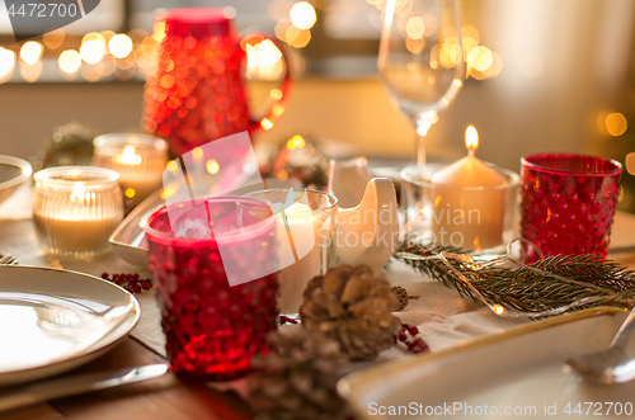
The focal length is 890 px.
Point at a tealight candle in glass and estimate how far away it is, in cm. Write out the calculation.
Location: (76, 210)
Edges: (66, 255), (86, 166)
Span in the image = √((86 − 66)² + (255 − 166)²) = 91 px
Physical span ≈ 7.7 cm
Depth = focal length × physical span / span in the image = 890 × 7.7 / 91 = 75.3 cm
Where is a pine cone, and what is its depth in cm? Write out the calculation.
Location: (352, 310)
Edges: (311, 281), (394, 340)
Span in the image = √((394 − 311)² + (340 − 281)²) = 102 px
Physical span ≈ 6.5 cm
Depth = focal length × physical span / span in the image = 890 × 6.5 / 102 = 56.7 cm
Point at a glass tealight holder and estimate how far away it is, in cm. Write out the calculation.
Location: (460, 212)
Edges: (401, 207), (517, 218)
Span in the image = √((517 − 401)² + (218 − 207)²) = 117 px
Physical span ≈ 10.1 cm
Depth = focal length × physical span / span in the image = 890 × 10.1 / 117 = 76.8 cm
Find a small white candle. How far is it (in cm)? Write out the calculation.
Location: (469, 202)
Edges: (467, 249), (470, 126)
Span in the image = √((470 − 467)² + (249 − 126)²) = 123 px
Physical span ≈ 10.6 cm
Depth = focal length × physical span / span in the image = 890 × 10.6 / 123 = 76.7 cm
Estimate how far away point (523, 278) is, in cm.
65.7
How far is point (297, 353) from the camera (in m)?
0.507
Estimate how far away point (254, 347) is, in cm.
56.7
